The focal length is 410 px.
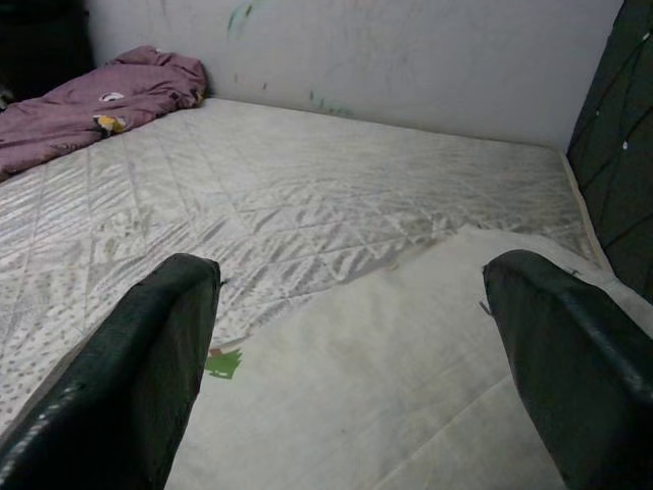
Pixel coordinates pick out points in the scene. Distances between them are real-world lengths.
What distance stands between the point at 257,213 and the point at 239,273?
194 millimetres

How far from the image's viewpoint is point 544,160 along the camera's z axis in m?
1.132

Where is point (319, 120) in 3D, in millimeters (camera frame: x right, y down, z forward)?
(-19, -388, 1359)

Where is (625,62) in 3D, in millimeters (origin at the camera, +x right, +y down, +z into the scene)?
(637, -377, 888)

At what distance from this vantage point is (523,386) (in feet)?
0.290

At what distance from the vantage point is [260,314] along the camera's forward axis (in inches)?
24.09

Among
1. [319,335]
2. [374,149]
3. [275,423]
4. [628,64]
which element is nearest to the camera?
[275,423]

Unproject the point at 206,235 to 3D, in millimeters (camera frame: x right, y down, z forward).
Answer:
(-222, -10, 780)

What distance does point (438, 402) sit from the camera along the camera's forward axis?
31.5 centimetres

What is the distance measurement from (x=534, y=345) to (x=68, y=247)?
820 millimetres

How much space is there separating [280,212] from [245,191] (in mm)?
124

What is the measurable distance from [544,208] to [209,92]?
1.214m

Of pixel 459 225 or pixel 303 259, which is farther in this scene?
pixel 459 225

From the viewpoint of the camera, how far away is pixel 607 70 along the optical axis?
98.9cm

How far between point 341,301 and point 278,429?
0.521 ft

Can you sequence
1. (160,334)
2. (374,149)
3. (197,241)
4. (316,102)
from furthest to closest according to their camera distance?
(316,102) > (374,149) > (197,241) > (160,334)

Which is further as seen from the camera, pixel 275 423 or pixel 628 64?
pixel 628 64

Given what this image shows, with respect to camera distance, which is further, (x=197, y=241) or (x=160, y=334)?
(x=197, y=241)

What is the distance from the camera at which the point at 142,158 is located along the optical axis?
1.066 metres

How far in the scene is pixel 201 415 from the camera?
0.332 m

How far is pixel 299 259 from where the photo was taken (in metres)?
0.726

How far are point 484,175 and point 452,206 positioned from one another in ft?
0.682

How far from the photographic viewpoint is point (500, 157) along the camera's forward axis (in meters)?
1.145
